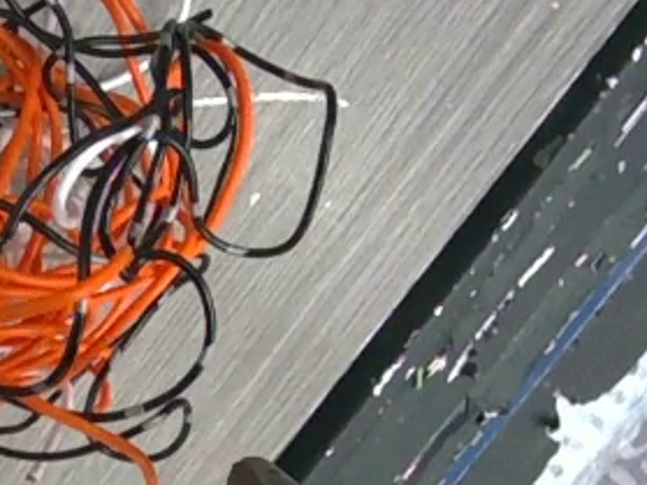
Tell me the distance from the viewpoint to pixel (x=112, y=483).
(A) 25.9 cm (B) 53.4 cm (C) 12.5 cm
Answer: A
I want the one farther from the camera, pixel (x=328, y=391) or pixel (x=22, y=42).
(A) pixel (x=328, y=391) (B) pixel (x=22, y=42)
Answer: A
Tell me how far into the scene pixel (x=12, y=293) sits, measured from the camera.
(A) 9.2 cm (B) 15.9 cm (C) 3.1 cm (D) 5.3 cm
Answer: B
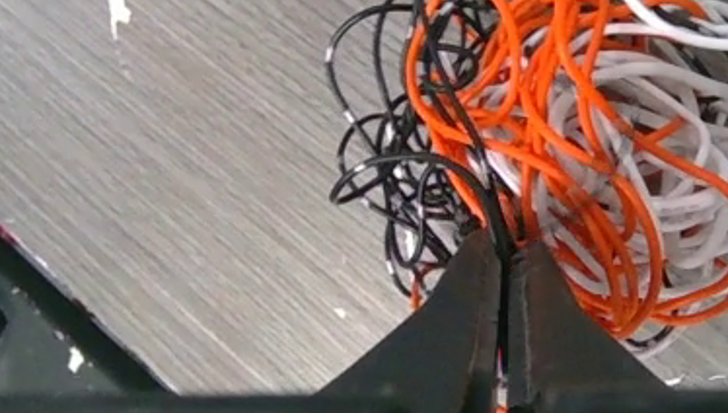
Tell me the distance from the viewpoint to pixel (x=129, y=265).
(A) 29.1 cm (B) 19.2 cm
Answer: A
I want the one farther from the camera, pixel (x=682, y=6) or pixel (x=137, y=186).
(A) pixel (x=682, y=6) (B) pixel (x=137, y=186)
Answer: B
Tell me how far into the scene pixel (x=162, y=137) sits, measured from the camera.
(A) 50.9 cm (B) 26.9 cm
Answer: B
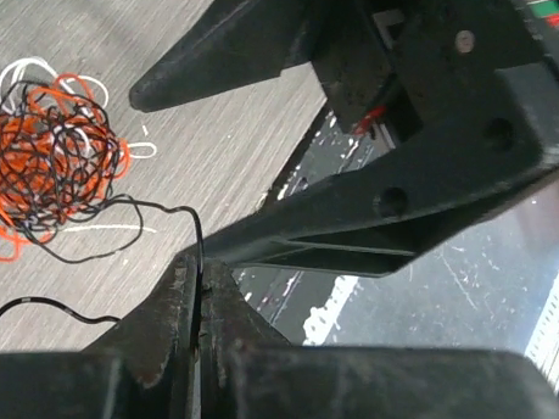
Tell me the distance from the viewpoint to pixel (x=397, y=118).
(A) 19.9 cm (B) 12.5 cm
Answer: A
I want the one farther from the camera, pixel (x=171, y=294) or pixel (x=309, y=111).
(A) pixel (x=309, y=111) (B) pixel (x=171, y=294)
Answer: A
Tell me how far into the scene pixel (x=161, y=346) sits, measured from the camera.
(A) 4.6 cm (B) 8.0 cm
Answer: B
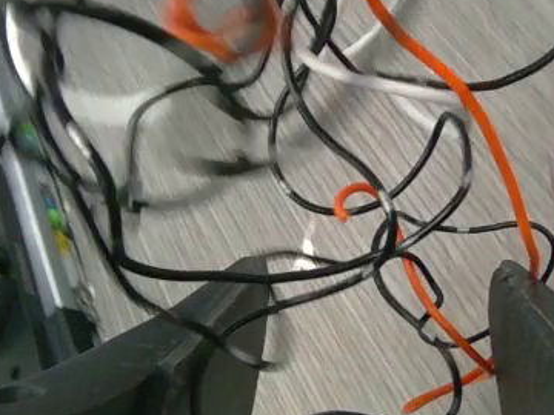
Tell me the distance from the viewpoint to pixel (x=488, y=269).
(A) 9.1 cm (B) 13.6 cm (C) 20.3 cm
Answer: C
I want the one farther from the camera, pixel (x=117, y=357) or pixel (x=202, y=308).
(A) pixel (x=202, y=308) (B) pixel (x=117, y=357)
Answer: A
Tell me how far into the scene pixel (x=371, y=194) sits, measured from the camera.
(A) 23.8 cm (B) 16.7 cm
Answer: A
